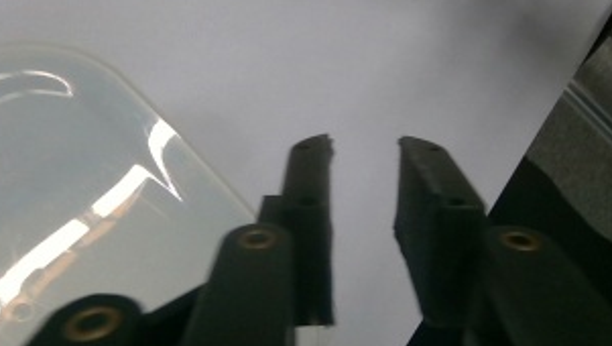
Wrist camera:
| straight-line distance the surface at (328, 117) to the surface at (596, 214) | 119 centimeters |
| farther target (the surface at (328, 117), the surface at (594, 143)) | The surface at (594, 143) |
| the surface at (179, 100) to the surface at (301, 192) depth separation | 12 centimeters |
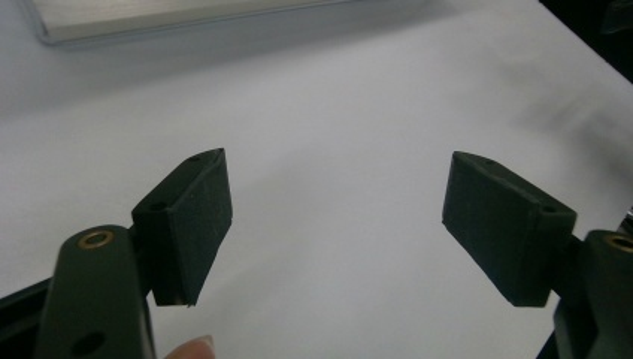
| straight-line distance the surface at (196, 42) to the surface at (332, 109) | 11 centimeters |
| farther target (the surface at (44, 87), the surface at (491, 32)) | The surface at (491, 32) |
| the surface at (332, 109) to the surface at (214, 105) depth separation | 3 centimeters |
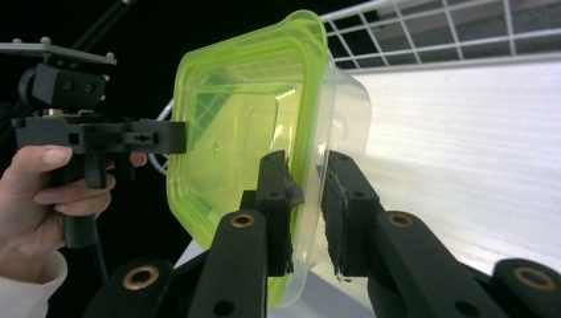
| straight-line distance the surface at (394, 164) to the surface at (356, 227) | 33 centimeters |
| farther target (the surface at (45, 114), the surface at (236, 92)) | The surface at (45, 114) |
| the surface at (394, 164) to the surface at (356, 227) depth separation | 30 centimeters |
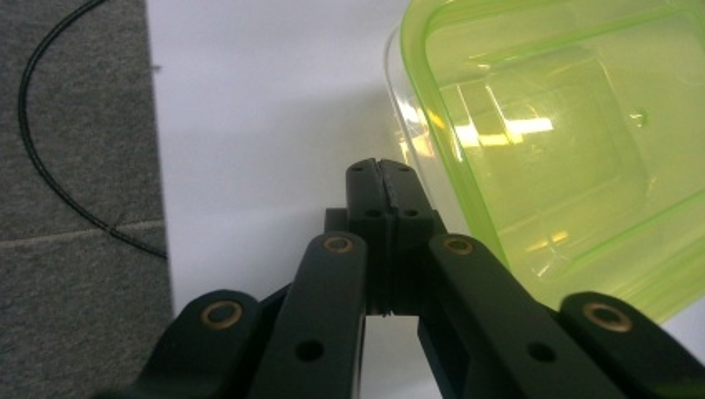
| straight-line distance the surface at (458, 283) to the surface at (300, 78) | 10 centimeters |
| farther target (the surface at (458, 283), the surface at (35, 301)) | The surface at (35, 301) |
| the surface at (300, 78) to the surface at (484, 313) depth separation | 8 centimeters |
